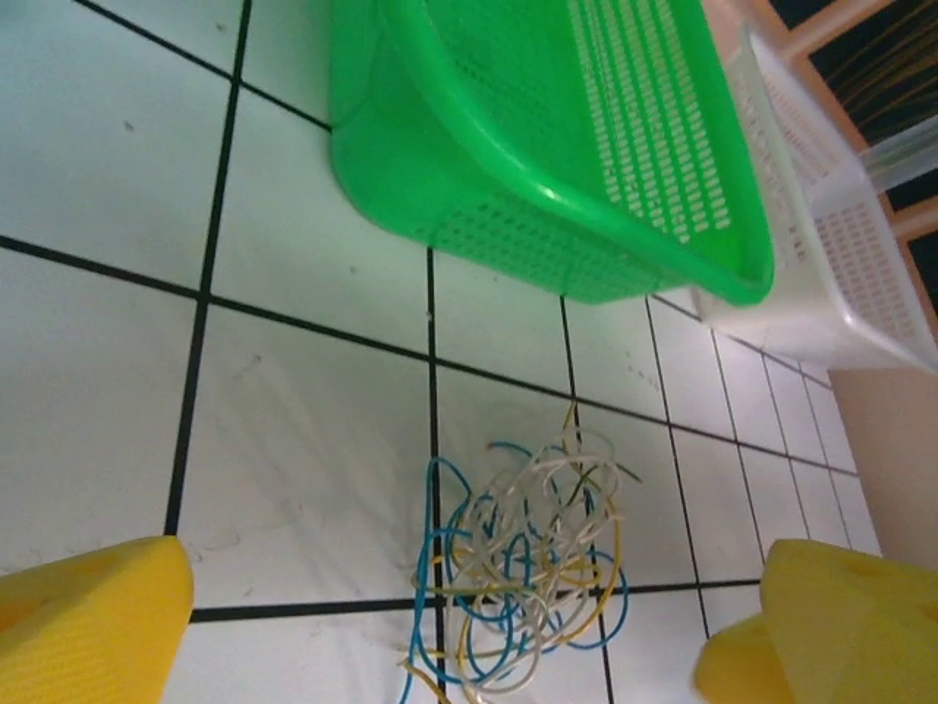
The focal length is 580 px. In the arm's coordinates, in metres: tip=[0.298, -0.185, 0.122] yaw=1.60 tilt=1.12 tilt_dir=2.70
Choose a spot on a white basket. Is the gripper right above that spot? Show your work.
White basket: pixel (842, 307)
Where the gripper would land: (208, 601)
Gap right in the picture ≈ 0.325 m
Gap up in the picture ≈ 0.186 m
Picture right, in the arm's axes = (cos(yaw), sin(yaw)) = (cos(1.60), sin(1.60)) = (-0.029, 1.000)
Picture up, in the arm's axes = (-sin(yaw), cos(yaw)) = (-1.000, -0.029)
Move = gap right · picture right + gap up · picture up = 0.325 · (-0.029, 1.000) + 0.186 · (-1.000, -0.029) = (-0.195, 0.320) m
Goal = tip + move = (0.298, -0.185) + (-0.195, 0.320) = (0.103, 0.135) m
Length of the move = √((-0.195)² + 0.320²) = 0.375 m
Lined up (within 0.02 m)? 0.375 ≥ 0.02, so no
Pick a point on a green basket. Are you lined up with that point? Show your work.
Green basket: pixel (554, 143)
Where the gripper would land: (208, 601)
Gap right in the picture ≈ 0.166 m
Gap up in the picture ≈ 0.292 m
Picture right, in the arm's axes = (cos(yaw), sin(yaw)) = (cos(1.60), sin(1.60)) = (-0.029, 1.000)
Picture up, in the arm's axes = (-sin(yaw), cos(yaw)) = (-1.000, -0.029)
Move = gap right · picture right + gap up · picture up = 0.166 · (-0.029, 1.000) + 0.292 · (-1.000, -0.029) = (-0.297, 0.158) m
Goal = tip + move = (0.298, -0.185) + (-0.297, 0.158) = (0.001, -0.027) m
Length of the move = √((-0.297)² + 0.158²) = 0.336 m
Lined up (within 0.02 m)? 0.336 ≥ 0.02, so no
